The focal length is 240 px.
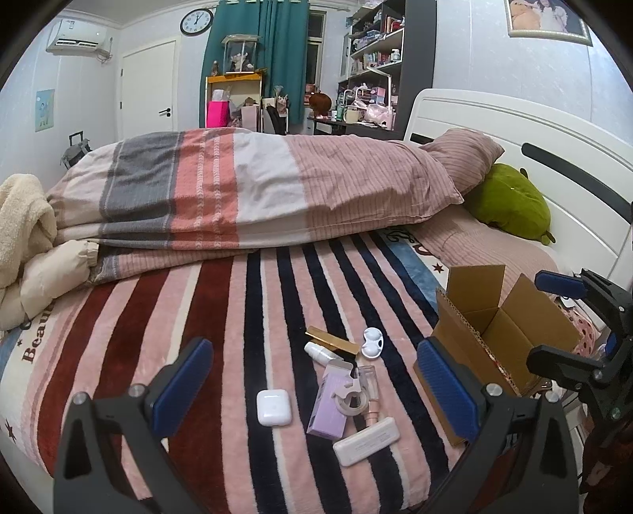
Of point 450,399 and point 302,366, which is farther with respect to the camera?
point 302,366

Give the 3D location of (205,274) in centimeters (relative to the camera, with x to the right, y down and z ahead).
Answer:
(-23.8, 1.4, 49.2)

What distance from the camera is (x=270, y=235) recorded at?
1.810 ft

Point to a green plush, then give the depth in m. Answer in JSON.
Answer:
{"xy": [510, 206], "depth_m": 0.548}

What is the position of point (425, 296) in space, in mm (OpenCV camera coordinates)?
(239, 63, 488)

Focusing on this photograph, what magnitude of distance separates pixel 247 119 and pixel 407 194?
2.231 metres

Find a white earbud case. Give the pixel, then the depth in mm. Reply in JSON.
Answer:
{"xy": [274, 407], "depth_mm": 267}

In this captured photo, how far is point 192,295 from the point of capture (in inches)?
17.05

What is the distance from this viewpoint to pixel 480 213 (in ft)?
2.147

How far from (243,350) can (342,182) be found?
448 millimetres

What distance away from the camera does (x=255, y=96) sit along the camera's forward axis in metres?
2.160

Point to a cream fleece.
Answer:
(24, 225)

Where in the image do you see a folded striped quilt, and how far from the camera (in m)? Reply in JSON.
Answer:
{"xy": [253, 198], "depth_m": 0.534}

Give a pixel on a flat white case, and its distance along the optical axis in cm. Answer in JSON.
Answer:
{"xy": [366, 441], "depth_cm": 22.8}

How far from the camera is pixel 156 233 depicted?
18.04 inches

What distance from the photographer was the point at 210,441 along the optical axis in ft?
0.723

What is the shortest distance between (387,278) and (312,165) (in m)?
0.339

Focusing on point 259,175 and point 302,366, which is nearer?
point 302,366

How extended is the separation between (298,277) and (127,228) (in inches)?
16.33

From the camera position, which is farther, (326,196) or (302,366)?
(326,196)

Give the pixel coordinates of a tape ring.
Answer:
(350, 399)

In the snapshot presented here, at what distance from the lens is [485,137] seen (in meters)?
0.553

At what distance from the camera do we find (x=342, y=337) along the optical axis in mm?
390
